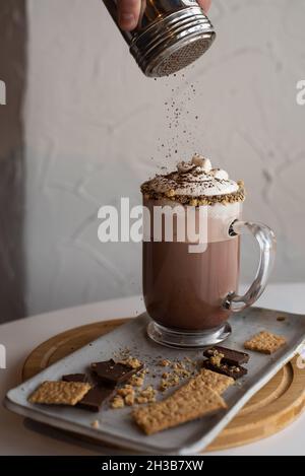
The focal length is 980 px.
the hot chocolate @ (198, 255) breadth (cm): 11
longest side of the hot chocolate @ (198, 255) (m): 0.17
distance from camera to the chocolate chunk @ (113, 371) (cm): 78
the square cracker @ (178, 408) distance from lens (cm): 73
